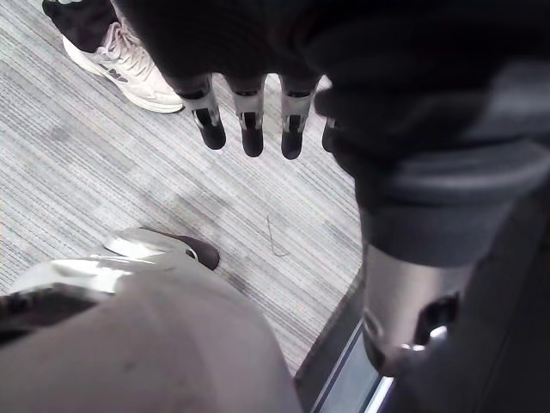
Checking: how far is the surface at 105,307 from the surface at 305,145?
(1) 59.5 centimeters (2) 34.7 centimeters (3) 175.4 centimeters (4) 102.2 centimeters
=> 1
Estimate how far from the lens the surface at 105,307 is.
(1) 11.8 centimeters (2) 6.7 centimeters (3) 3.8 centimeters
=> 1
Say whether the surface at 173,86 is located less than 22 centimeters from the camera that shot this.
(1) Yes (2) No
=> 1
